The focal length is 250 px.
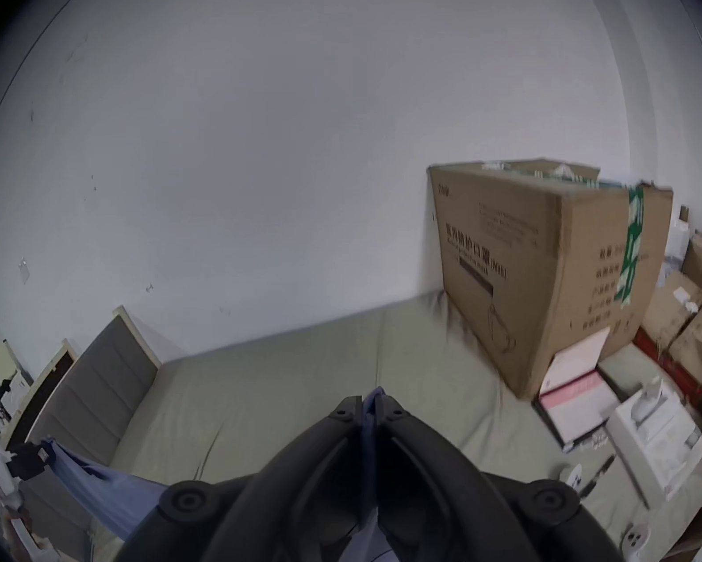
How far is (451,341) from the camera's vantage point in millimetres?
733

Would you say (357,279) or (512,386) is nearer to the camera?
(512,386)

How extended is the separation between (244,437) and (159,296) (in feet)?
2.49

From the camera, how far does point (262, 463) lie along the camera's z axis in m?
0.51

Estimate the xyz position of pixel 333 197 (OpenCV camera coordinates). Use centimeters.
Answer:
(-6.2, -28.3, 82.4)

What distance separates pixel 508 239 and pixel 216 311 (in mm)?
1070

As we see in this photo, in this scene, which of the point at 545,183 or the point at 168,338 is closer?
the point at 545,183

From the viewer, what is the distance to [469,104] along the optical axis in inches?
26.71

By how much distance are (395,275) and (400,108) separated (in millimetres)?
609

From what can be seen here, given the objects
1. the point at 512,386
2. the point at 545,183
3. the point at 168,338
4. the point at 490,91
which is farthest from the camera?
the point at 168,338

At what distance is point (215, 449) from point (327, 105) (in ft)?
3.64

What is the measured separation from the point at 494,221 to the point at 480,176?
10.9cm

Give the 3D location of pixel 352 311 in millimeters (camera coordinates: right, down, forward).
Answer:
(7, 123, 1015)

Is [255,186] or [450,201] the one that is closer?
[450,201]

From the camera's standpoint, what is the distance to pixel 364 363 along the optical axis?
0.76m

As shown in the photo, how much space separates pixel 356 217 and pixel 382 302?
0.36 m

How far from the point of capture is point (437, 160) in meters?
0.78

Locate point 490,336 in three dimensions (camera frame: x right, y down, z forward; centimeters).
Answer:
(39.1, 15.1, 62.0)

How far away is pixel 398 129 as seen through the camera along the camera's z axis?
730 mm

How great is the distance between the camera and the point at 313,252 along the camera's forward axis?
90.3 centimetres

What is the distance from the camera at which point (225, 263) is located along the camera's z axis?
89.4 cm

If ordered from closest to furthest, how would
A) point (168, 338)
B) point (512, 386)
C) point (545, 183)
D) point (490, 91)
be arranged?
1. point (545, 183)
2. point (512, 386)
3. point (490, 91)
4. point (168, 338)

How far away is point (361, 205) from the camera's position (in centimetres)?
84.2
